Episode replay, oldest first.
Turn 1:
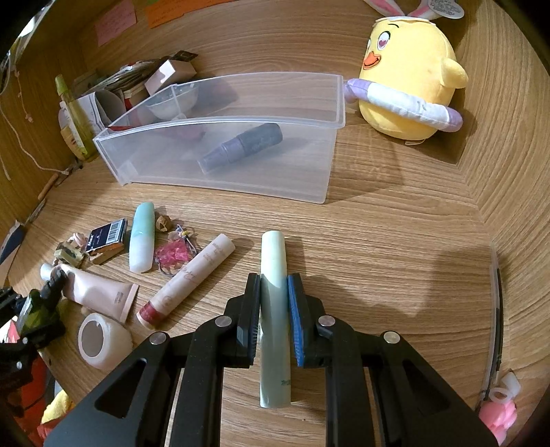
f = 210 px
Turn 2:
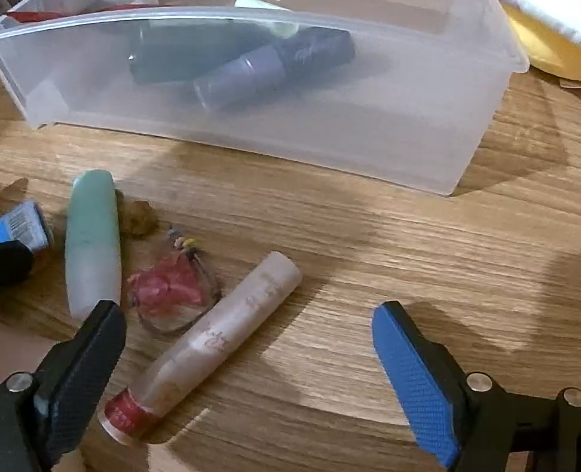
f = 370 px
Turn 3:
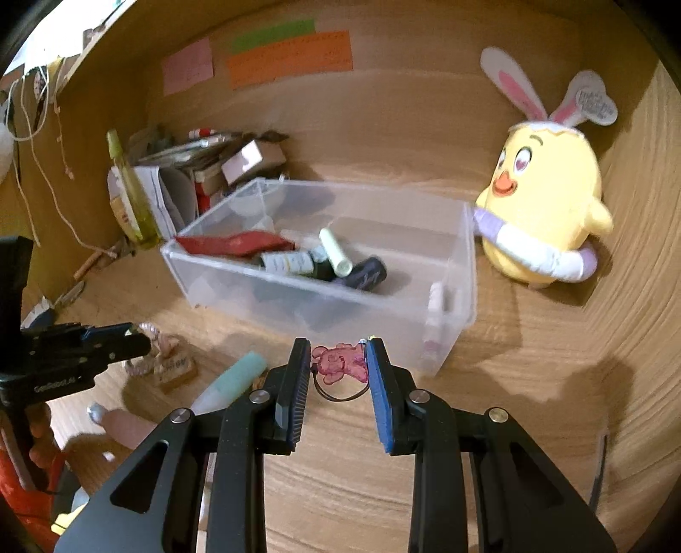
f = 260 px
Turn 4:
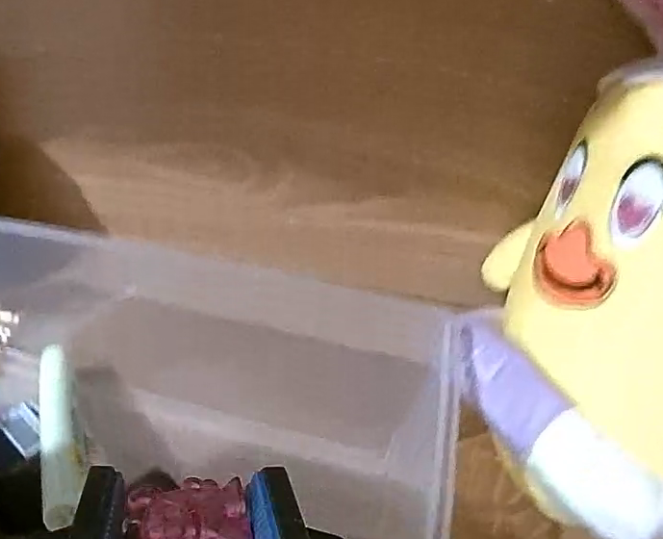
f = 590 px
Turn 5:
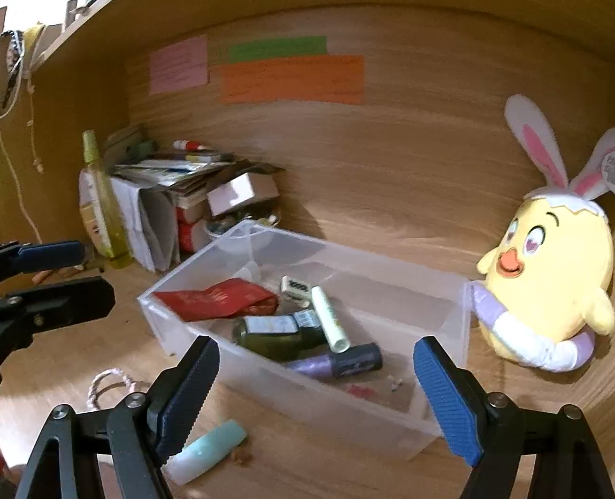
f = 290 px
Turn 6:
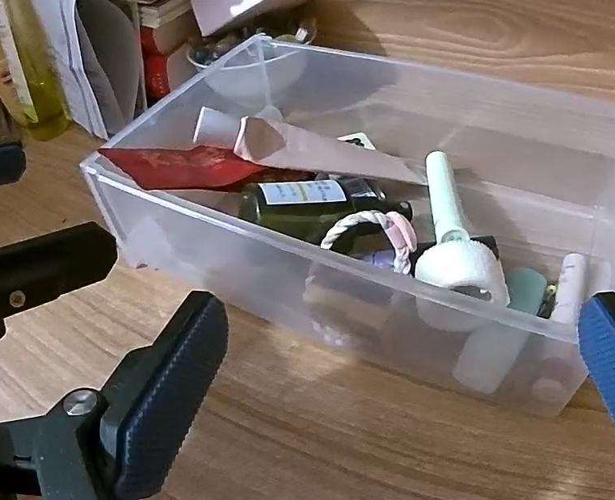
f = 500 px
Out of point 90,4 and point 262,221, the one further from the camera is point 90,4.
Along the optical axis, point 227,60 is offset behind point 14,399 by 2.7 in.
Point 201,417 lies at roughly 8.9 in from the camera.
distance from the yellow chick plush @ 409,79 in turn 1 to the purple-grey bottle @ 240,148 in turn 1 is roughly 7.3 in
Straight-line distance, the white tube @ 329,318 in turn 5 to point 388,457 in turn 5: 5.3 in.
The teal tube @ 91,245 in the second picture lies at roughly 5.1 in from the camera.
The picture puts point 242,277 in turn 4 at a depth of 8.1 in.
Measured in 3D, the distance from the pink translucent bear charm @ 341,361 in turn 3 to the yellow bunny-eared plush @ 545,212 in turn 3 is 8.2 in.
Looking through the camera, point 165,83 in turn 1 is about 10.7 in away.
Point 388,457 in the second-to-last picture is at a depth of 6.8 in.
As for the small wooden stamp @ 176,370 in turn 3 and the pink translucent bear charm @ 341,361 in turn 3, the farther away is the small wooden stamp.
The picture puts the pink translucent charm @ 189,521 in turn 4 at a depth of 4.7 in.
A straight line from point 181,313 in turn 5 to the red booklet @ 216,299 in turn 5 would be 2.2 in long.
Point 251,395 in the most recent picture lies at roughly 9.1 in from the camera.
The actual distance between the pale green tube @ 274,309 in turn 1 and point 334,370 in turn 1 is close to 2.2 in.
